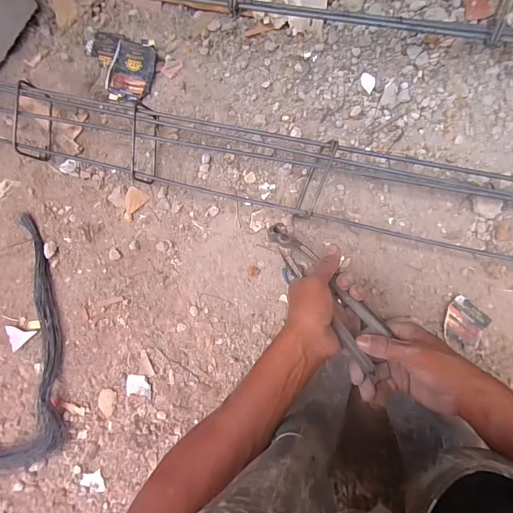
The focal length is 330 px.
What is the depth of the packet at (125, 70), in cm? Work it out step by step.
Edges: (86, 53), (156, 53)
Real span ≈ 12.6 cm
Span in pixels = 156 - 86 = 70 px
Depth = focal length × real span / span in pixels = 330 × 12.6 / 70 = 59.4 cm
